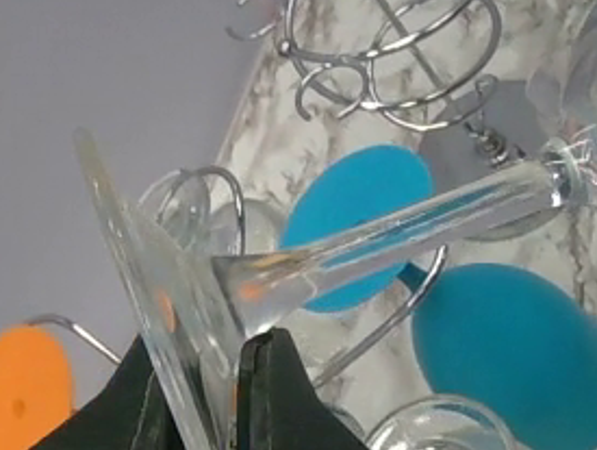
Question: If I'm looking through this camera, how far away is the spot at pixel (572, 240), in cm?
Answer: 66.2 centimeters

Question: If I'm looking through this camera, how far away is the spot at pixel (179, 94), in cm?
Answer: 87.0 centimeters

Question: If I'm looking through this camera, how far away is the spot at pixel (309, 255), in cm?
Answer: 14.6 centimeters

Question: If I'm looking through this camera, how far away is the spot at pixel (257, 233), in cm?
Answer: 39.0 centimeters

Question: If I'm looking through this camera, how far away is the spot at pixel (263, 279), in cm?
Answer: 14.3 centimeters

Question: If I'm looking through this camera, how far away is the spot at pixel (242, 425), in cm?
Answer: 9.8 centimeters

